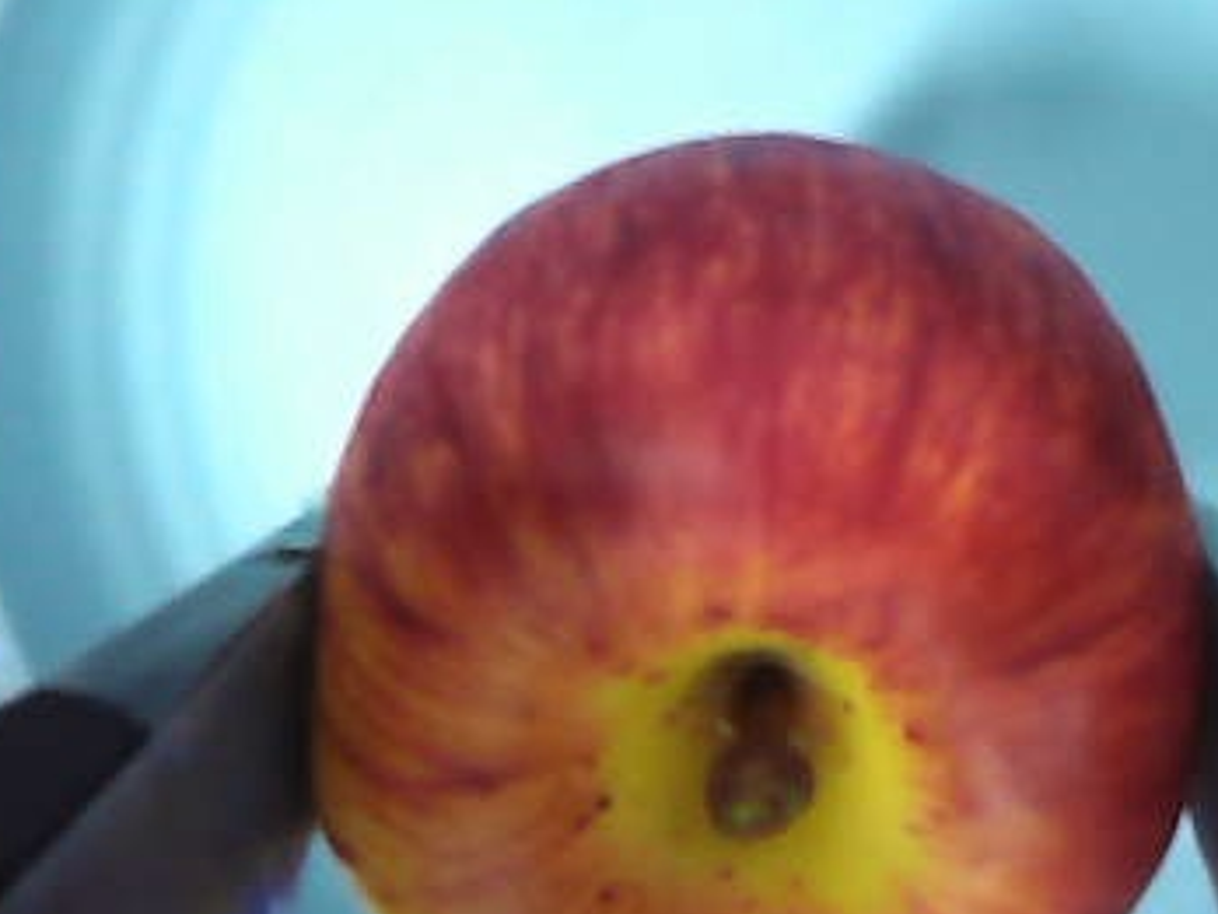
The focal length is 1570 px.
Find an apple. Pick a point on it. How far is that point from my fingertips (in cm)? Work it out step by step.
Where the fingertips would meet: pixel (758, 541), depth ≈ 13.4 cm
Apple: pixel (768, 607), depth ≈ 9.1 cm
Ahead = object depth - fingertip depth = 9.1 - 13.4 = -4.3 cm
Right of the fingertips ≈ 0.1 cm
Down from the fingertips ≈ -0.4 cm
Total distance = √(ahead² + right² + down²) = √((-4.3)² + 0.1² + (-0.4)²) = 4.3 cm
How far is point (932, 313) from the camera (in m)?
0.094
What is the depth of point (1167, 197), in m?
0.195
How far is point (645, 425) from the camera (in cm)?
9.0
